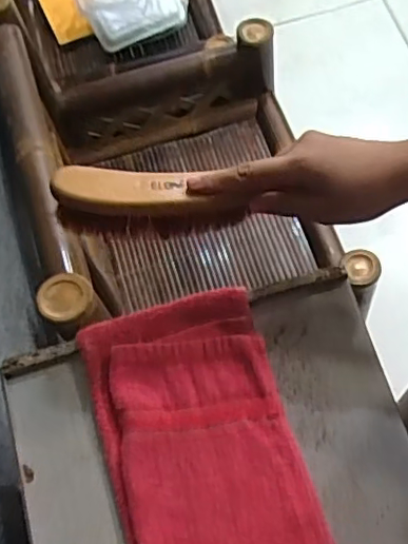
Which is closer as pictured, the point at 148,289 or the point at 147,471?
the point at 147,471

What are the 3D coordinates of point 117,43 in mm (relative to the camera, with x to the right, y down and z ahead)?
(-162, -440, 1320)

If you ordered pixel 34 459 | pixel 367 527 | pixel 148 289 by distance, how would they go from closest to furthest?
pixel 367 527, pixel 34 459, pixel 148 289

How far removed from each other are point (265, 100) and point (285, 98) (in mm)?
517

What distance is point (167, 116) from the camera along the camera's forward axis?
4.412 ft

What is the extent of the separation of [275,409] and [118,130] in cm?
98.1

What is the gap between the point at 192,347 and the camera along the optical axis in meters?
0.50

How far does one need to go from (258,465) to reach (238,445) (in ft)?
0.07

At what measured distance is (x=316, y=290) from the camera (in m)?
0.52

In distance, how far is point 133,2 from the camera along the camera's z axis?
1258 mm

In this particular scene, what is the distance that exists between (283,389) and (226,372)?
0.05 meters

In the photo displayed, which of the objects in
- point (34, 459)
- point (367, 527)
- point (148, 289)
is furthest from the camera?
point (148, 289)

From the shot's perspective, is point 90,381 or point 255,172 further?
point 90,381

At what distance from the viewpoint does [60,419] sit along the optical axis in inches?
19.57

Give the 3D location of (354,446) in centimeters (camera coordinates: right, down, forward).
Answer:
(11.8, 13.7, 46.5)

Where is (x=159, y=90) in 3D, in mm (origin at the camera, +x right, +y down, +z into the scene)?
(-78, -341, 1266)

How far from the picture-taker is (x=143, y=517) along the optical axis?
1.464 ft

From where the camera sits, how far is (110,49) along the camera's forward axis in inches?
52.34

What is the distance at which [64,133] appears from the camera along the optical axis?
1277 mm

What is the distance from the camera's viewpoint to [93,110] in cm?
126.5

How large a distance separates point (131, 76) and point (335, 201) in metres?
0.87

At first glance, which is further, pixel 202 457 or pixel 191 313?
pixel 191 313

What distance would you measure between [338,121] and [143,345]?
1500 mm
